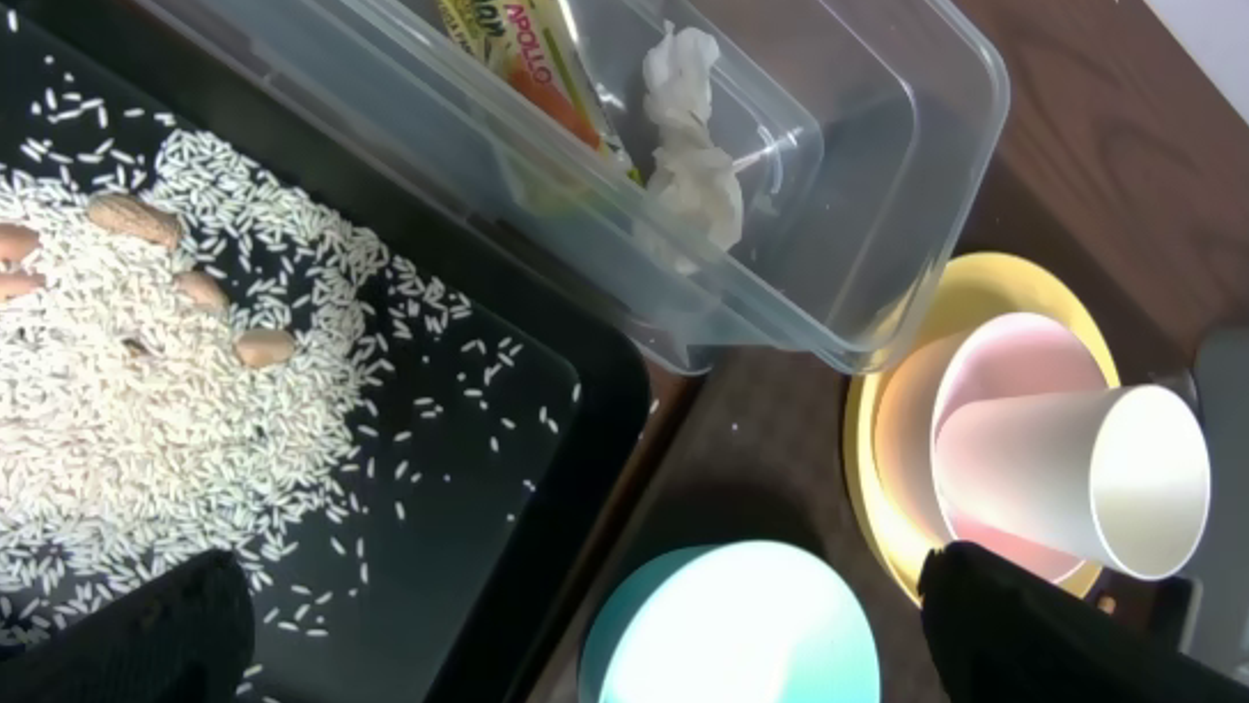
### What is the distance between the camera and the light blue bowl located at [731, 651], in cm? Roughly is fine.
~31 centimetres

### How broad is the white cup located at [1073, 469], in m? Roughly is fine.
~0.07 metres

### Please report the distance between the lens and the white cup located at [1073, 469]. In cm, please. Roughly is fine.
~28 centimetres

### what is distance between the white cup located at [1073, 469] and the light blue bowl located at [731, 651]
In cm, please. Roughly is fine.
~15 centimetres

